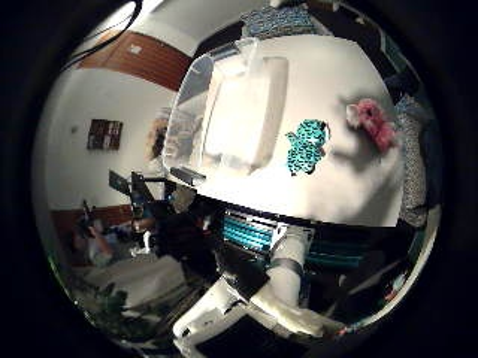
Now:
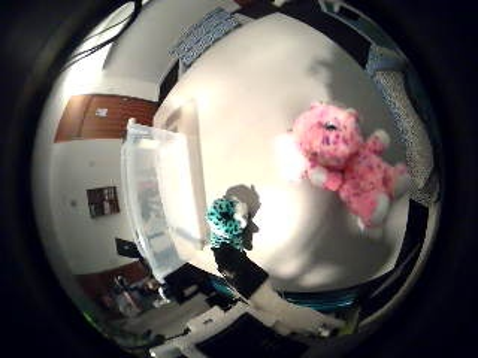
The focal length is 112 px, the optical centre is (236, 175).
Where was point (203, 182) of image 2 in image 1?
[282, 113]
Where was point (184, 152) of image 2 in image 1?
[266, 87]
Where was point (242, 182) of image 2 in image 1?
[321, 120]
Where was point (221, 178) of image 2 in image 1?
[303, 113]
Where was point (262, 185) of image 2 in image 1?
[334, 126]
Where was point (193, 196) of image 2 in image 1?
[263, 122]
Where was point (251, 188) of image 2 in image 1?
[327, 125]
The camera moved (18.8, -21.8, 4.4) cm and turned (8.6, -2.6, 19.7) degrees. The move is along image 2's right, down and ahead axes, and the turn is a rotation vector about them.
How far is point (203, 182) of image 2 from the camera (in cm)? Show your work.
Same point in image 1: (282, 113)
Lens distortion: too large to triangulate
Depth by eye ≈ 30.4 cm
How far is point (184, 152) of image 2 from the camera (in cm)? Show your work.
Same point in image 1: (266, 87)
Lens distortion: too large to triangulate
Depth by eye ≈ 33.5 cm
